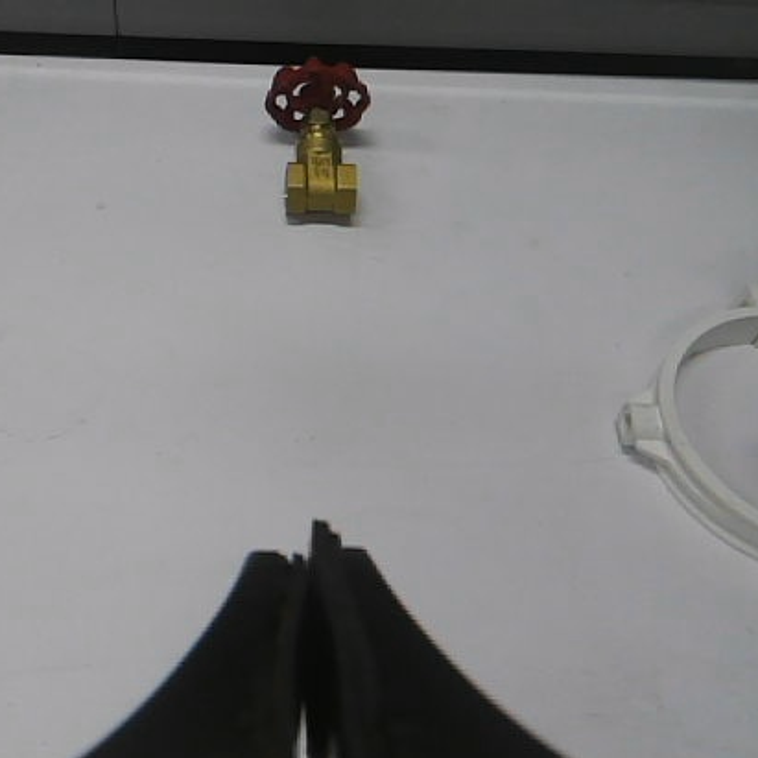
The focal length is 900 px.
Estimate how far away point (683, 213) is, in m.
0.467
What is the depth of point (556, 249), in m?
0.447
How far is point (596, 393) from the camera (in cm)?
39.7
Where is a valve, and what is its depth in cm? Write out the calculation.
Position in the image: (316, 100)
Opposite edges: (314, 212), (319, 60)
Apparent size = √((319 − 314)² + (212 − 60)²) = 152 px
Actual size ≈ 7.4 cm
Distance from the camera = focal length × actual size / apparent size = 900 × 7.4 / 152 = 43.8 cm
